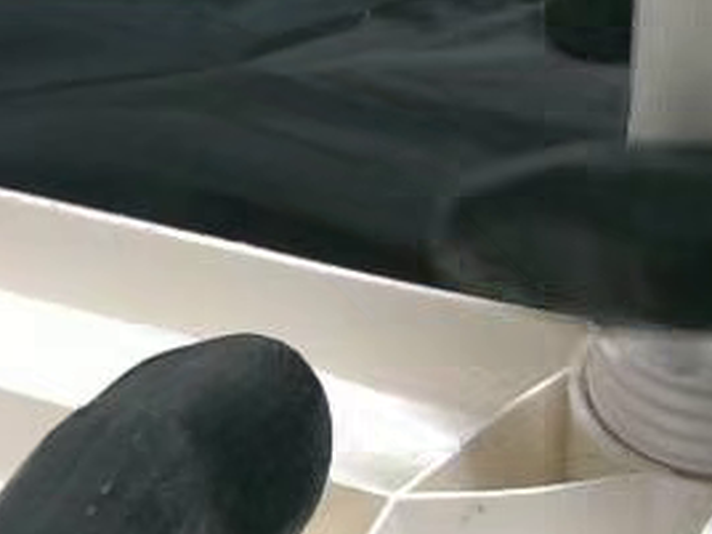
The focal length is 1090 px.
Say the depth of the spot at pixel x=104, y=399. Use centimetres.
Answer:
Approximately 8.5 centimetres
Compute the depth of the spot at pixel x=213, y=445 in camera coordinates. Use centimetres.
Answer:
Approximately 8.1 centimetres
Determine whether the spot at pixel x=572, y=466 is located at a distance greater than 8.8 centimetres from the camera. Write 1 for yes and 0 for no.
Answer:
1
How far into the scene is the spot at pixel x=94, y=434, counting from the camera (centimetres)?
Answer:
Approximately 7.8 centimetres
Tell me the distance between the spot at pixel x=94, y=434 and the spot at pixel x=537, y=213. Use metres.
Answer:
Approximately 0.080 metres
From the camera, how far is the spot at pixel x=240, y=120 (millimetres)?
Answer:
Approximately 357 millimetres
